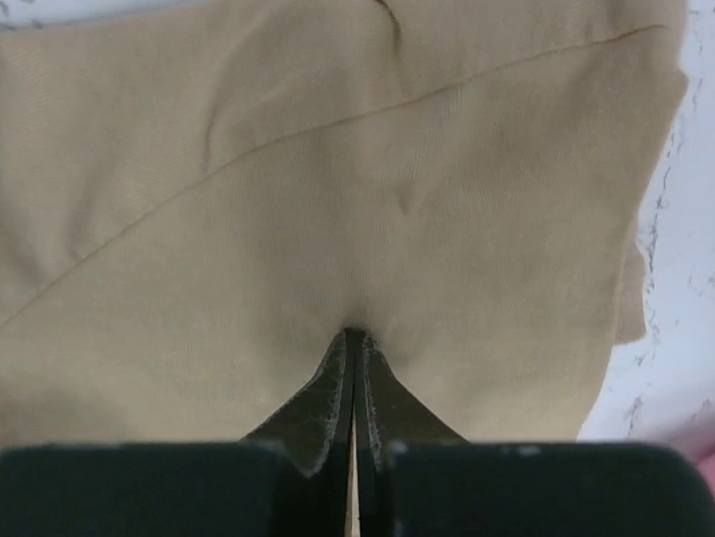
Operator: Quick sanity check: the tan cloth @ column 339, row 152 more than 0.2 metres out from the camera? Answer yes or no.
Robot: no
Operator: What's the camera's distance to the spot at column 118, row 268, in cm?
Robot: 13.3 centimetres
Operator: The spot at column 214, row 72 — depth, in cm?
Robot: 11.9 centimetres
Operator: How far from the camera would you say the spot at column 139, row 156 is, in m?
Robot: 0.123 metres
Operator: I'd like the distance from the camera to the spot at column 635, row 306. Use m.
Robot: 0.163 metres
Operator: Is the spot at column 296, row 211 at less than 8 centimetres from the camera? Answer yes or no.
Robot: no
